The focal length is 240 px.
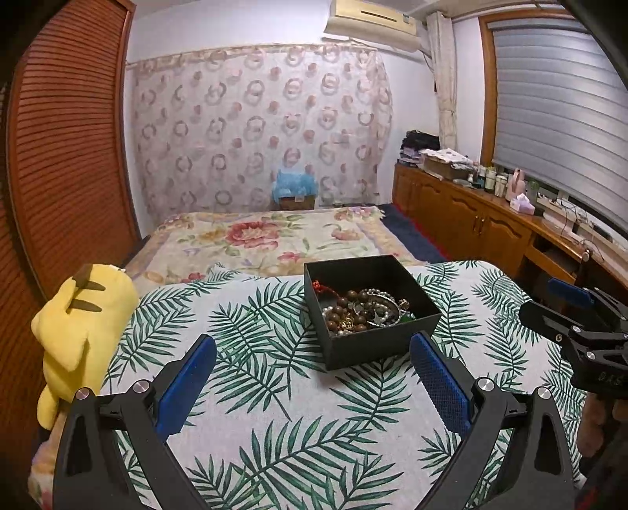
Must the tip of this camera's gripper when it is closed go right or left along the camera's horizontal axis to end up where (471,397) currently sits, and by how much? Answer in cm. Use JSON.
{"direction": "right", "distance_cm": 5.3}

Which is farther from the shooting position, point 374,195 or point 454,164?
point 374,195

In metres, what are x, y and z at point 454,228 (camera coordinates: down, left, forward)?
(-0.277, -0.991, 1.484)

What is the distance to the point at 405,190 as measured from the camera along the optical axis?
2042mm

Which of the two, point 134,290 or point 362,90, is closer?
point 134,290

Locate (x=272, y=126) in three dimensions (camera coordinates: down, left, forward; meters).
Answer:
(-1.167, 0.345, 1.746)

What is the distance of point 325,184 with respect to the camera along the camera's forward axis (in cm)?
209.0

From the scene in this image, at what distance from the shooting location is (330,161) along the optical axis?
1.99 metres

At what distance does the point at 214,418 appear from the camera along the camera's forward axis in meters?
0.18

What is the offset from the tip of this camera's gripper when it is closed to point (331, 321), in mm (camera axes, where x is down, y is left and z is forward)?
(24, -19, 124)

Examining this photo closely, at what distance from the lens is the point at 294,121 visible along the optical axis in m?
1.76

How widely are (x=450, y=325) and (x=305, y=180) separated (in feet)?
6.28

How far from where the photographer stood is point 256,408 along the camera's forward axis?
19.5 cm

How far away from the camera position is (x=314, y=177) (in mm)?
2049

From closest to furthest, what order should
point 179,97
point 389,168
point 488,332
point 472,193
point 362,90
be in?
point 488,332, point 472,193, point 179,97, point 362,90, point 389,168

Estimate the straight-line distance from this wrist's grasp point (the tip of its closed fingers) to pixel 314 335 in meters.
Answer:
0.15

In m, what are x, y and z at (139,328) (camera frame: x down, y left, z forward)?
(0.084, 0.242, 0.263)

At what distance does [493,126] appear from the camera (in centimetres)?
128.0

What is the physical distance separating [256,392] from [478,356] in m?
0.27

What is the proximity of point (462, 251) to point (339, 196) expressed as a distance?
1200 millimetres

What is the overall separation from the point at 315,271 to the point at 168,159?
2039mm

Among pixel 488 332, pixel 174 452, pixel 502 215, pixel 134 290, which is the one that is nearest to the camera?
pixel 174 452

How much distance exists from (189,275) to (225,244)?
0.929ft

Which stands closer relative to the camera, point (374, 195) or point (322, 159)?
point (322, 159)

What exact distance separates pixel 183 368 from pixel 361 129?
2.23 m

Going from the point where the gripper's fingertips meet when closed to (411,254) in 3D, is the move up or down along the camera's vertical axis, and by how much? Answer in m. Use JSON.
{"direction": "up", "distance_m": 0.095}

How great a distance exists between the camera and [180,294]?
0.33 metres
